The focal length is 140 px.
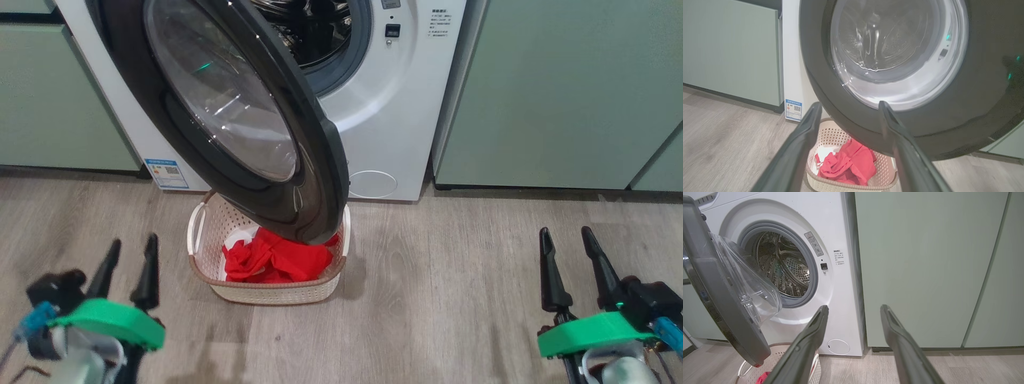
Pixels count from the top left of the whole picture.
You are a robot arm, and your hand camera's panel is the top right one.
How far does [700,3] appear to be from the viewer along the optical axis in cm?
41.6

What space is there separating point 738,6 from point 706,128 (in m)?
0.509

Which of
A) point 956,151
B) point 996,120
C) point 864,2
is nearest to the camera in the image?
point 996,120

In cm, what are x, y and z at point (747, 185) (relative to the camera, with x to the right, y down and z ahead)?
(-35.0, 29.7, 45.2)

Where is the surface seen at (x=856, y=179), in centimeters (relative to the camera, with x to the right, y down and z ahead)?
(1.0, 28.4, 47.7)

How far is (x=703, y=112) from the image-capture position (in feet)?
2.035

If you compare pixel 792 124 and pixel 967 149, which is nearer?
pixel 967 149

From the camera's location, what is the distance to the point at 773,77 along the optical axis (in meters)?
0.548

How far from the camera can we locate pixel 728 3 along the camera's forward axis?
414mm

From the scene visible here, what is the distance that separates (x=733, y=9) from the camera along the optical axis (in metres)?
0.423

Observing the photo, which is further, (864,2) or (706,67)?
(706,67)

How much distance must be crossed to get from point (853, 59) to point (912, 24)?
0.209 meters

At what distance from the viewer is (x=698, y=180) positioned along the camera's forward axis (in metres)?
0.426

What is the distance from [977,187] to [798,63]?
978 mm

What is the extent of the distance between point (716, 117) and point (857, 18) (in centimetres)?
73.4

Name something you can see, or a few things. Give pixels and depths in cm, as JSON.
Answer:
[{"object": "cream basket", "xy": [843, 188], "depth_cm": 42.2}, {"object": "red clothes", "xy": [849, 165], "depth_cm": 46.4}]

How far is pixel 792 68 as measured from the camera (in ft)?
1.655

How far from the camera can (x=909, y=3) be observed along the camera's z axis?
0.386m
